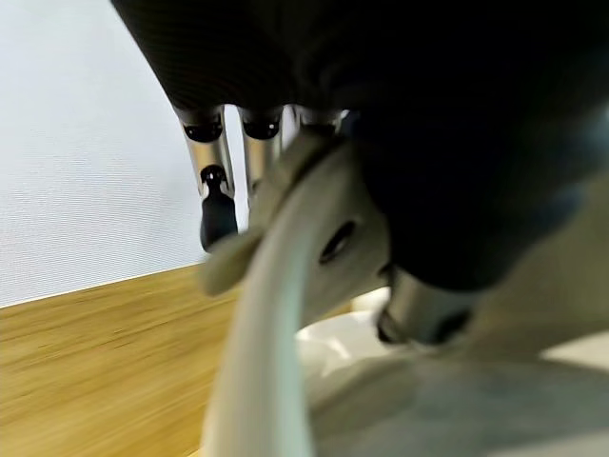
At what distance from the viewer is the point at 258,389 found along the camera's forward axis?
0.05m

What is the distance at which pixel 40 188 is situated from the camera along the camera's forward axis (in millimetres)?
122

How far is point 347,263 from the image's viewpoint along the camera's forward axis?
0.08m

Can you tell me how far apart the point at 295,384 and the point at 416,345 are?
0.04 m

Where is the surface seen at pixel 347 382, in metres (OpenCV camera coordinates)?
(0.013, 0.049, 0.108)

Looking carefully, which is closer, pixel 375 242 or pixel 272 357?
pixel 272 357

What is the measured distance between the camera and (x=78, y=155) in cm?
13.0

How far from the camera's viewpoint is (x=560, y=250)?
8.6 centimetres

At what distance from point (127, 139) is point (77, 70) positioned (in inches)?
1.27

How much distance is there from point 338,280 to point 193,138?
7.2 cm

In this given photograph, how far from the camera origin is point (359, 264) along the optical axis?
0.255 ft

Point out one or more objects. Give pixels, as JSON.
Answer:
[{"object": "strap", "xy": [271, 287]}]

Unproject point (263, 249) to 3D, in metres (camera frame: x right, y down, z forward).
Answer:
(-0.010, 0.001, 0.063)

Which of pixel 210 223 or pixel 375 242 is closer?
pixel 375 242

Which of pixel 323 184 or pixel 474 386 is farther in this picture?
pixel 474 386

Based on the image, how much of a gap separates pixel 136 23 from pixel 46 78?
11.6cm

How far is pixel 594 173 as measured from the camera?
46 millimetres

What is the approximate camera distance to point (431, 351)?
0.304 ft
